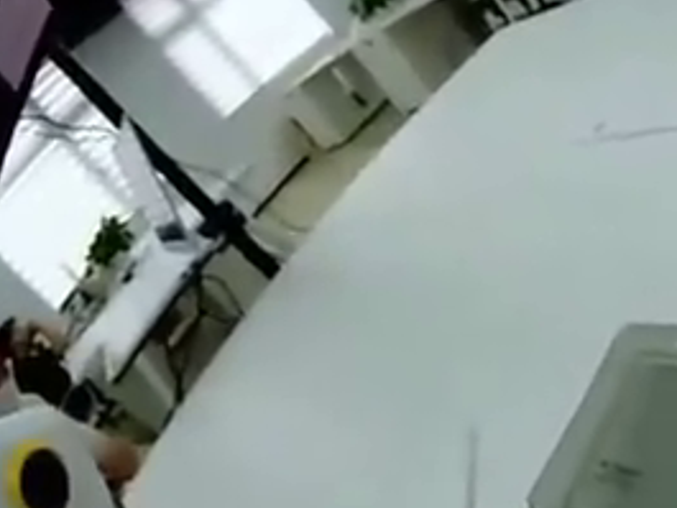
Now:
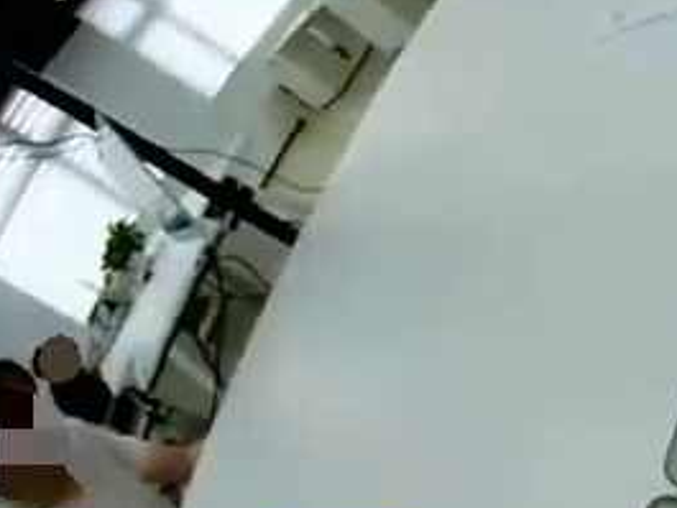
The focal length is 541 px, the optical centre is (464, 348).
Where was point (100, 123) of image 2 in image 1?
[124, 122]
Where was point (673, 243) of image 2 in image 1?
[587, 330]
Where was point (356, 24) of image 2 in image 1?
[377, 75]
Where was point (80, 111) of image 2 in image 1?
[103, 101]
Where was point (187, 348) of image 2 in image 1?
[154, 355]
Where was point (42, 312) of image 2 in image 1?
[19, 287]
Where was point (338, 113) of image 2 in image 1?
[342, 158]
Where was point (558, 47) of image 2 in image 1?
[541, 144]
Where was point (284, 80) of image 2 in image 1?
[298, 115]
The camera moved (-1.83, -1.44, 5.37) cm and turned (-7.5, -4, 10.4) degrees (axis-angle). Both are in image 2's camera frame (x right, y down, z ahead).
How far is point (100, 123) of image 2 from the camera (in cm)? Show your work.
Match in image 1: (124, 122)
Lens distortion: too large to triangulate
Depth: about 60.8 cm
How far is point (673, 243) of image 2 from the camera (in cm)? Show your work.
Match in image 1: (587, 330)
Lens distortion: too large to triangulate
Depth: about 27.3 cm
